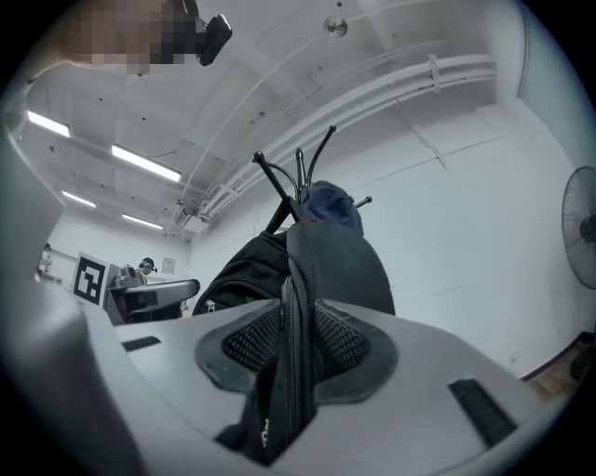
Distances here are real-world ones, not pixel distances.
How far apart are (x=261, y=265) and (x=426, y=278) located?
1179 mm

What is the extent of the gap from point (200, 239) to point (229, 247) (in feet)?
7.232

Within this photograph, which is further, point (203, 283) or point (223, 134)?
point (203, 283)

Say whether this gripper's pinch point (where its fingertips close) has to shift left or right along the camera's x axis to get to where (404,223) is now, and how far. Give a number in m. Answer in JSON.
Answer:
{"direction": "right", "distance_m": 0.867}

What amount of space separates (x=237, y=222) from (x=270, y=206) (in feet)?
2.982

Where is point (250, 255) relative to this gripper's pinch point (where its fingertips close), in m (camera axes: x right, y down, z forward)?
(-0.070, -0.020, 0.116)

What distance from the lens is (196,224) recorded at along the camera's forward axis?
10.126ft

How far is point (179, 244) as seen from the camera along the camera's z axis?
169.01 inches

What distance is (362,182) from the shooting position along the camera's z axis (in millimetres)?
1287

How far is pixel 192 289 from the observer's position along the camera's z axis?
0.166 metres

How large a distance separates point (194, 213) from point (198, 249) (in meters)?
1.473

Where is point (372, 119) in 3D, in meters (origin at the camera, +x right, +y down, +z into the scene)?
(0.933, -1.466, 1.358)

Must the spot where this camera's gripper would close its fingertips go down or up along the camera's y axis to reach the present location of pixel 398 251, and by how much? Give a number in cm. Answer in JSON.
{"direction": "down", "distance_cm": 7.6}

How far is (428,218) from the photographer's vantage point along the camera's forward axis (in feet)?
2.827

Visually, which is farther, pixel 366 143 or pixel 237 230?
pixel 237 230

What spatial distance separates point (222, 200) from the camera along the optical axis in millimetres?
2282

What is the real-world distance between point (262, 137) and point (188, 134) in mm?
1318

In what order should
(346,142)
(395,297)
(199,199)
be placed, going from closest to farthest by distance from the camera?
(395,297), (346,142), (199,199)

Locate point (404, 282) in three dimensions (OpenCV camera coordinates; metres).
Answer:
(0.799, 0.355, 0.880)

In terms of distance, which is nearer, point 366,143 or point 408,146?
point 408,146

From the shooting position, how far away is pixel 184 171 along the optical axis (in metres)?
2.347

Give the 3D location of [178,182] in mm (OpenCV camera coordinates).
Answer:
(-2637, -1156, 2438)

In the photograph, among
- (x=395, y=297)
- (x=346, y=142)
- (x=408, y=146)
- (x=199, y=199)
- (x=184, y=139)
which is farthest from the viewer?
(x=199, y=199)

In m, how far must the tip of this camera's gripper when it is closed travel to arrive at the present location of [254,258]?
0.125

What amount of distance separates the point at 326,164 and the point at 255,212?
53.42 inches

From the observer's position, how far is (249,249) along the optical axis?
232mm

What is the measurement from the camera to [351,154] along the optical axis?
4.729 ft
